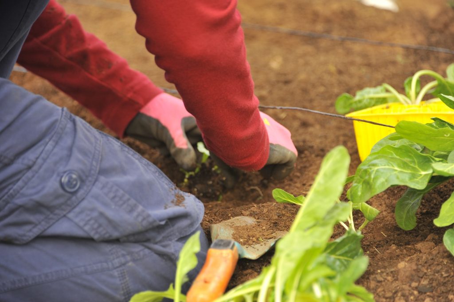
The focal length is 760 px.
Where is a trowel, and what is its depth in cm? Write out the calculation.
Location: (227, 257)
Endpoints: (189, 301), (259, 220)
Apparent span = √((259 − 189)² + (301 − 220)²) = 107 px
Actual span ≈ 15.7 cm
Distance = focal length × actual span ÷ apparent span = 760 × 15.7 ÷ 107 = 111.5 cm
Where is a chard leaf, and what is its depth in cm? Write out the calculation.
Location: (390, 172)
Endpoints: (346, 192), (433, 157)
Apparent span = √((433 − 346)² + (192 − 157)²) = 94 px
Actual span ≈ 14.1 cm
Distance = focal length × actual span ÷ apparent span = 760 × 14.1 ÷ 94 = 114.0 cm
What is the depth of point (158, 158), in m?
1.677
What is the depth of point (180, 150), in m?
1.523
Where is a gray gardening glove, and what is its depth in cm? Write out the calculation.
Location: (275, 157)
Endpoints: (225, 179), (291, 141)
Apparent span = √((291 − 225)² + (179 − 141)²) = 76 px
Actual span ≈ 14.5 cm
Distance = focal length × actual span ÷ apparent span = 760 × 14.5 ÷ 76 = 145.0 cm
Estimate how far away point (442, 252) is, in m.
1.151
